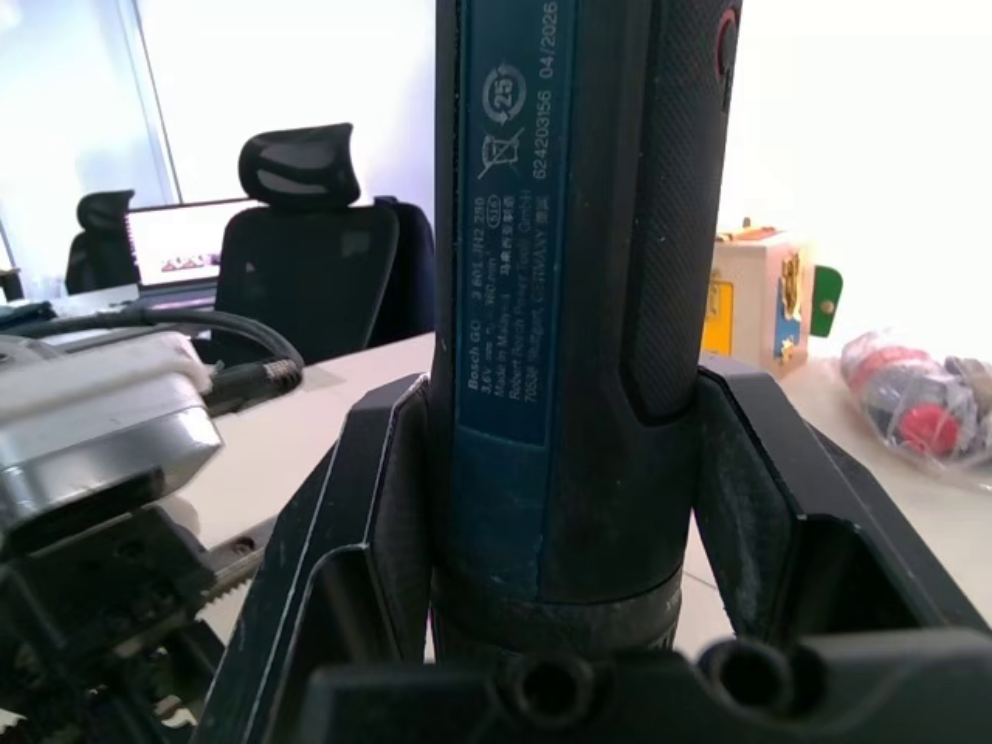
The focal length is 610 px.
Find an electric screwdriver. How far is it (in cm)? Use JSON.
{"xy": [583, 109], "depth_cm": 6.2}
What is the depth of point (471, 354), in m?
0.074
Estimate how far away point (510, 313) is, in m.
0.070
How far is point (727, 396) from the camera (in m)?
0.076
